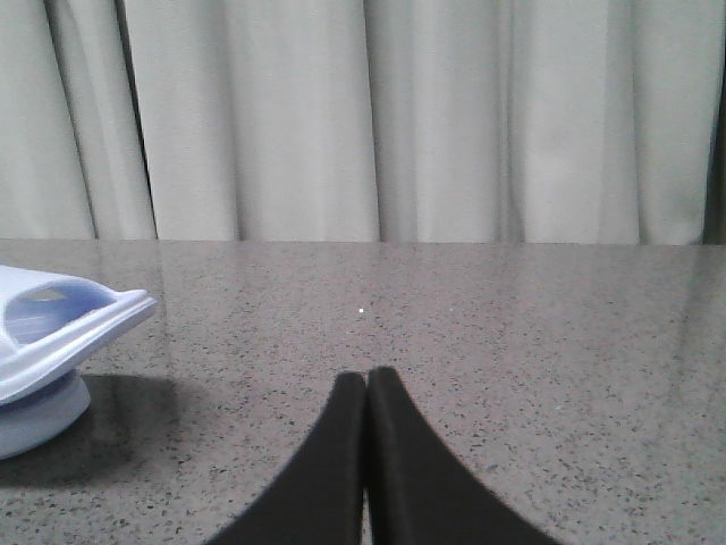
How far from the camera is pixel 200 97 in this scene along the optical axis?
619 millimetres

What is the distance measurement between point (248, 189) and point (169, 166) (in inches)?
3.64

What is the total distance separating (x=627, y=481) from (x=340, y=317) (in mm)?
240

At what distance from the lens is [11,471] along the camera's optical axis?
26.9 centimetres

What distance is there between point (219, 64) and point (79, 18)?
152mm

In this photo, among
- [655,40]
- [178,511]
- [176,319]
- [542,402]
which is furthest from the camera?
[655,40]

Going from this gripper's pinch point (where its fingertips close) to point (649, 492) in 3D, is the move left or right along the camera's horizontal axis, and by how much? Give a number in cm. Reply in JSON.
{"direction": "right", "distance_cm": 12.6}

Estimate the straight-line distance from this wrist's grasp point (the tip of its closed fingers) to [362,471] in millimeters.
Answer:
35

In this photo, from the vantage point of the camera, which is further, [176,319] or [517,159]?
[517,159]

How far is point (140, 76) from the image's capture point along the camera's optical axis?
0.61 m

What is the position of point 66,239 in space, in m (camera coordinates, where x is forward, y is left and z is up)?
(0.681, 0.366, 0.026)

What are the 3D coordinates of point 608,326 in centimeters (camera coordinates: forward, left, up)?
(42.1, -18.2, -4.9)

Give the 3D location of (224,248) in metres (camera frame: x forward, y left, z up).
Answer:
(0.638, 0.164, 0.014)

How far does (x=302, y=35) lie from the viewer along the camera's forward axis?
601mm

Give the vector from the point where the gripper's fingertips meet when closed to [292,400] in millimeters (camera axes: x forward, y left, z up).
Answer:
(210, 45, -50)

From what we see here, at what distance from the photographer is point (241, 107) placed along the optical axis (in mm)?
651

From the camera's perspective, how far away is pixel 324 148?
62.3cm

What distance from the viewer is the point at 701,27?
58.2 centimetres

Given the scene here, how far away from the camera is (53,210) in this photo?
672 mm

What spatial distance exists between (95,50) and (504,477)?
597 millimetres

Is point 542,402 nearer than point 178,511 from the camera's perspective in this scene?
No

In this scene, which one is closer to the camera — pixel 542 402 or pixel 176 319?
pixel 542 402

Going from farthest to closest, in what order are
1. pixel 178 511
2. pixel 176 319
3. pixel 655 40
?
pixel 655 40 → pixel 176 319 → pixel 178 511

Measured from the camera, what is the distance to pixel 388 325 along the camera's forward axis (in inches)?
16.87

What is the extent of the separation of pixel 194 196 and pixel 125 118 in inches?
4.45

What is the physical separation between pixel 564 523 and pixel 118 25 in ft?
2.08

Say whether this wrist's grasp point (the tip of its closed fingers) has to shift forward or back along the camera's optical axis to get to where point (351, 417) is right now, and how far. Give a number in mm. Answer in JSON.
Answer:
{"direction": "back", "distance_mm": 25}
